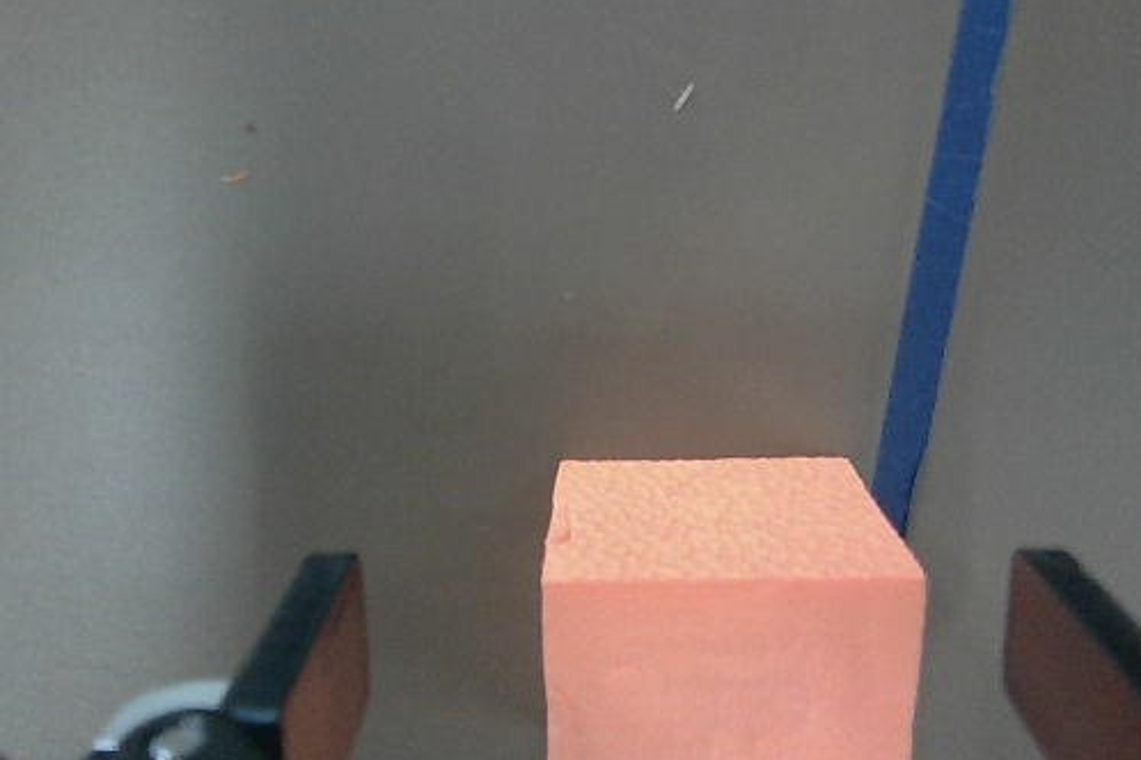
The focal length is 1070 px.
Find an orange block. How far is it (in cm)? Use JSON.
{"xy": [732, 600], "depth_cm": 16.0}
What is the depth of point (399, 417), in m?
0.217
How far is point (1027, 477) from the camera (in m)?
0.220
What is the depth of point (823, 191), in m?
0.210
